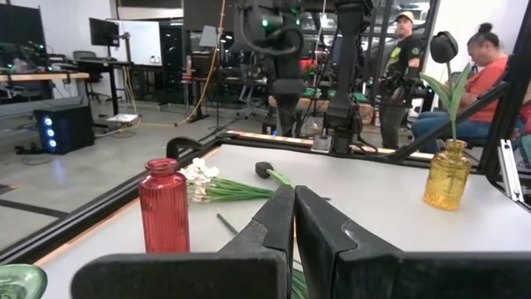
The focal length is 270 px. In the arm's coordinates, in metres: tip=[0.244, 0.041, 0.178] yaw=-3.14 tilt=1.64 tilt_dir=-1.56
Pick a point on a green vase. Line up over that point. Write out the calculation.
Green vase: at (22, 277)
Going straight down, the gripper lands: below the image
Gap right in the image ~ -0.135 m
Gap up in the image ~ 0.014 m
Image right, in the arm's axes = (cos(yaw), sin(yaw)) = (cos(-3.14), sin(-3.14)) = (-1.000, -0.002)
Image up, in the arm's axes = (-sin(yaw), cos(yaw)) = (0.002, -1.000)
Move = gap right * image right + gap up * image up = -0.135 * (-1.000, -0.002) + 0.014 * (0.002, -1.000) = (0.135, -0.014) m
Target = tip + move = (0.244, 0.041) + (0.135, -0.014) = (0.379, 0.027) m
Length of the move = sqrt(0.135**2 + (-0.014)**2) = 0.136 m
Lined up before the move (within 0.02 m)? 0.136 >= 0.02, so no
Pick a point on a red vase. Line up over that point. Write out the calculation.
Red vase: at (163, 186)
Going straight down, the gripper lands: below the image
Gap right in the image ~ -0.120 m
Gap up in the image ~ 0.164 m
Image right, in the arm's axes = (cos(yaw), sin(yaw)) = (cos(-3.14), sin(-3.14)) = (-1.000, -0.002)
Image up, in the arm's axes = (-sin(yaw), cos(yaw)) = (0.002, -1.000)
Move = gap right * image right + gap up * image up = -0.120 * (-1.000, -0.002) + 0.164 * (0.002, -1.000) = (0.120, -0.164) m
Target = tip + move = (0.244, 0.041) + (0.120, -0.164) = (0.364, -0.123) m
Length of the move = sqrt(0.120**2 + (-0.164)**2) = 0.203 m
Lined up before the move (within 0.02 m)? 0.203 >= 0.02, so no
